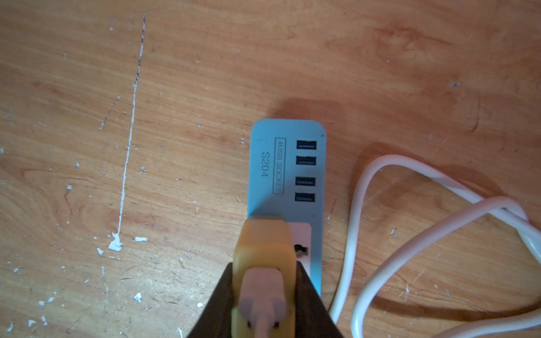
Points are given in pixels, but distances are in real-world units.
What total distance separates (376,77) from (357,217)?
10.5 cm

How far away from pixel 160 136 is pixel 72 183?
0.270 feet

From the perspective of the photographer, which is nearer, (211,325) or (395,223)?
(211,325)

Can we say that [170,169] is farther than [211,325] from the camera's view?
Yes

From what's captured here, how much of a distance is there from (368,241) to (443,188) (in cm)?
7.1

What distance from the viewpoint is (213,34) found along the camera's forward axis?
0.156m

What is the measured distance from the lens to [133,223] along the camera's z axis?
0.155 meters

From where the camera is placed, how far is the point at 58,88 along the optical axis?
0.158 metres

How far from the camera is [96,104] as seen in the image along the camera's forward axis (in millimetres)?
157

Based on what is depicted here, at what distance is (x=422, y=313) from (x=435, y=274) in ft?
0.099

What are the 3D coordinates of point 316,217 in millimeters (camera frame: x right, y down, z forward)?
(33, 31, 121)

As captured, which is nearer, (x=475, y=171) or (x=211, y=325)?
(x=211, y=325)

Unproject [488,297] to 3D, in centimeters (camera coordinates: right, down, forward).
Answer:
(17.3, 9.6, 14.7)

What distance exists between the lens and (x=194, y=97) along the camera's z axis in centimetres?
15.5

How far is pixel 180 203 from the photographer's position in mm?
154

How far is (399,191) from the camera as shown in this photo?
14.9cm

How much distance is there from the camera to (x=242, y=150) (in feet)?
0.503
